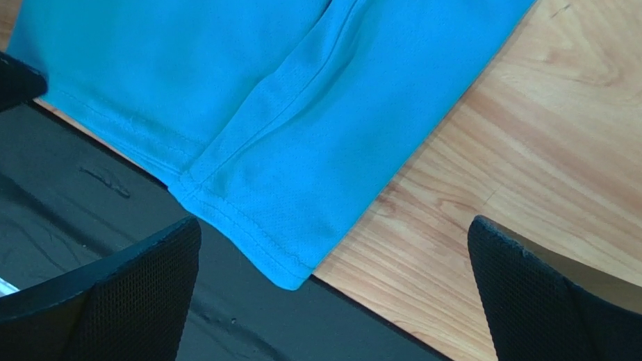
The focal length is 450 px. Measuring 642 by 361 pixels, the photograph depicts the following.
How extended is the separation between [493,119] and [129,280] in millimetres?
172

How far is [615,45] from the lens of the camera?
0.189 metres

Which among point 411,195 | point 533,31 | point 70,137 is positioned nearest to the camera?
point 533,31

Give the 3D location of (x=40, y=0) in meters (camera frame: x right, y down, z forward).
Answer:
(-0.143, -0.092, 0.232)

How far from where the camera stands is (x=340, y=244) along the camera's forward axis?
244 mm

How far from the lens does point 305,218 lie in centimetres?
23.1

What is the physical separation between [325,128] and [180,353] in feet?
0.559

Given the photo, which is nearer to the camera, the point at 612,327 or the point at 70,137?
the point at 612,327

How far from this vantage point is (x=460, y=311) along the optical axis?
0.788 feet

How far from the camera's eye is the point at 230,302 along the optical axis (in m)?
0.266

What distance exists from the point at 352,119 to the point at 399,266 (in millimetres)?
83

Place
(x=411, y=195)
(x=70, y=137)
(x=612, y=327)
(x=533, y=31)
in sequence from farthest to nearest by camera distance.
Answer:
(x=70, y=137), (x=411, y=195), (x=533, y=31), (x=612, y=327)

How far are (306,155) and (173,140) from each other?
0.073 m

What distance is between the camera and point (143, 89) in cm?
23.7

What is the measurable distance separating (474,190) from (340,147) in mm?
71

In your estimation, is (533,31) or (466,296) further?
(466,296)

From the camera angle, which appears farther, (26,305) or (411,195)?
(411,195)

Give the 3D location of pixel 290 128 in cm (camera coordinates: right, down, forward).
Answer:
(-1.5, -2.6, 22.3)

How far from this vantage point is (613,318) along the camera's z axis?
71mm

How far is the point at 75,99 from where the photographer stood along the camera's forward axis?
0.244 m

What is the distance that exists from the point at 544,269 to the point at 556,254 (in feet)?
0.047

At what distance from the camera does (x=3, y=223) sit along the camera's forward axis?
0.281 meters

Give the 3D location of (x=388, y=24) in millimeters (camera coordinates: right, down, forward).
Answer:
(31, -71, 202)
